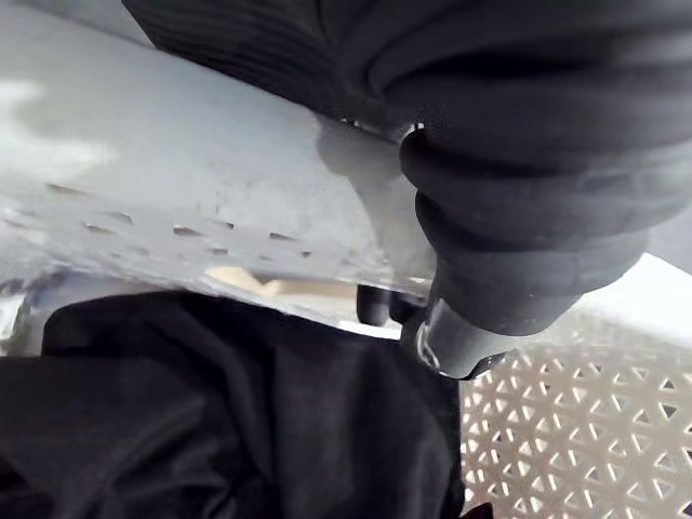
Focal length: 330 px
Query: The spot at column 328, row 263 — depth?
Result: 86 mm
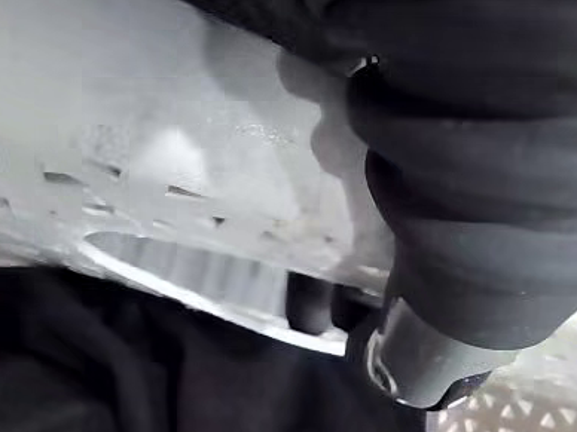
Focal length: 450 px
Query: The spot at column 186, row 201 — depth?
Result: 77 mm
